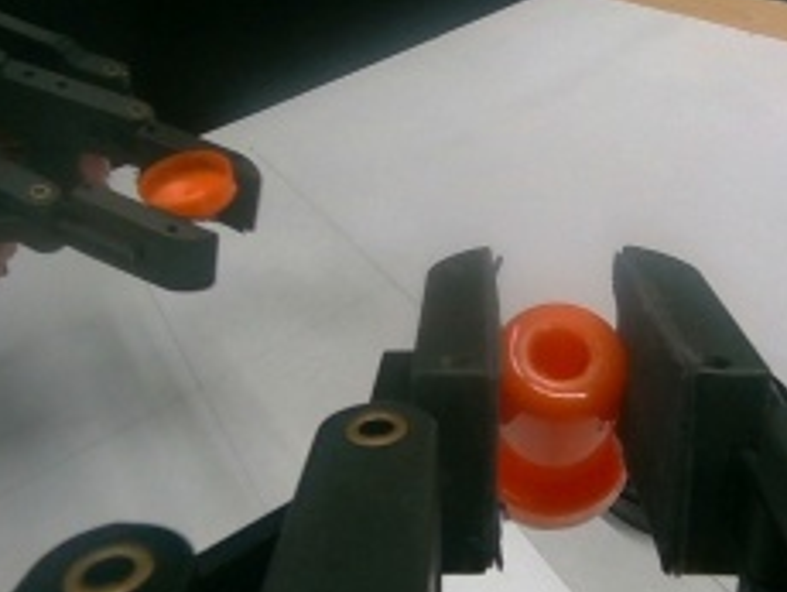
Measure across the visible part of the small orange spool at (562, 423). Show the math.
Physical span ≈ 2.9 cm
Opposite edges: (562, 306), (562, 525)
Apparent span = 525 − 306 = 219 px
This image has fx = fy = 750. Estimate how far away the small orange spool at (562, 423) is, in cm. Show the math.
Distance from the camera = focal length × physical span ÷ apparent span = 750 × 2.9 ÷ 219 = 9.9 cm
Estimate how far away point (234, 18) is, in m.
0.589
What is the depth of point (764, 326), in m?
0.273
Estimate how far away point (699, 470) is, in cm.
7.5
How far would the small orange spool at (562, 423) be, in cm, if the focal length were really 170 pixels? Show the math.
Distance from the camera = focal length × physical span ÷ apparent span = 170 × 2.9 ÷ 219 = 2.3 cm
